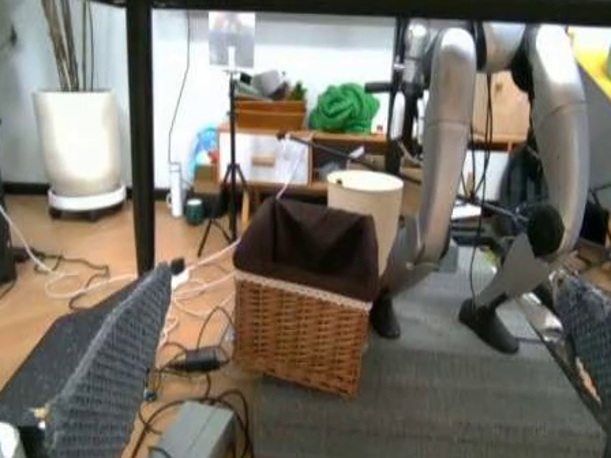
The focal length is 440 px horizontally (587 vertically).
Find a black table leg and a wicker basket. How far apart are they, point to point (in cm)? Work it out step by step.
Black table leg: pixel (146, 126), depth: about 90.7 cm
Wicker basket: pixel (300, 334), depth: about 98.3 cm
Difference in the image plane: about 45.7 cm
Depth difference = 98.3 - 90.7 = 7.6 cm
Straight-line distance = sqrt(difference in the image plane^2 + depth difference^2) = sqrt(45.7^2 + 7.6^2) = 46.3 cm
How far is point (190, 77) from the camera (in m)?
2.501
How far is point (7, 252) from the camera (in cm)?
166.9
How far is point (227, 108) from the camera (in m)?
2.531
